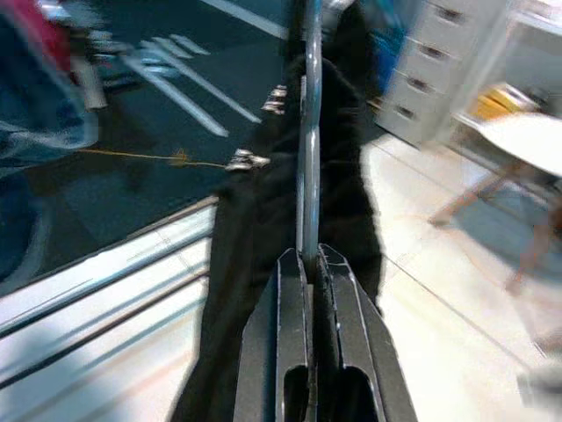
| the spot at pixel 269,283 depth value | 3.4 in |
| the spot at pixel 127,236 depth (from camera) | 41.5 in |
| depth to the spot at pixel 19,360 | 31.9 in |
